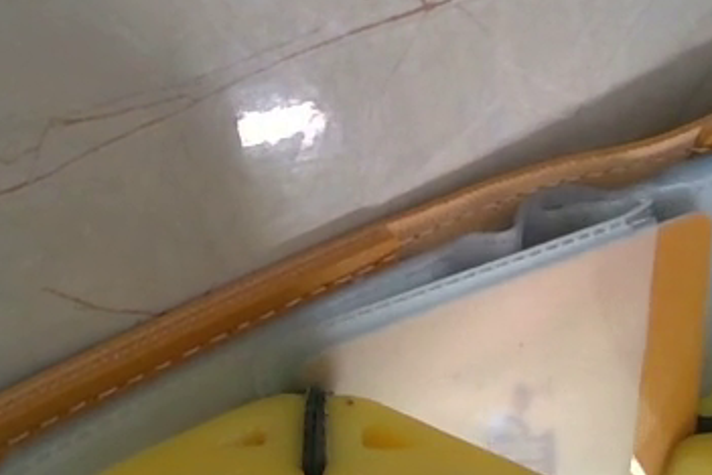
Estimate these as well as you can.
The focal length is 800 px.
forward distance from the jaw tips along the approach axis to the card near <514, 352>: 0.9 centimeters
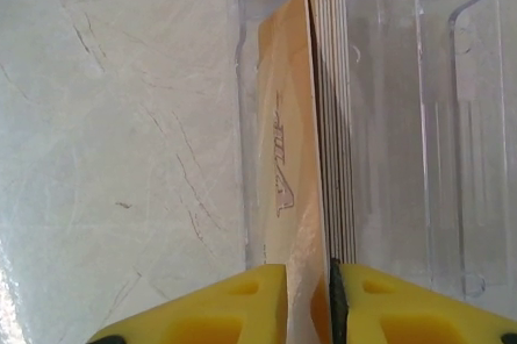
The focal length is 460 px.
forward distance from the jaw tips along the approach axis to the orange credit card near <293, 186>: 1.9 centimeters
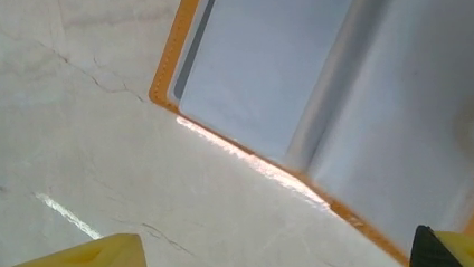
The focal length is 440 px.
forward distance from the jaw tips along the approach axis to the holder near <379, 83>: 8.2 centimeters
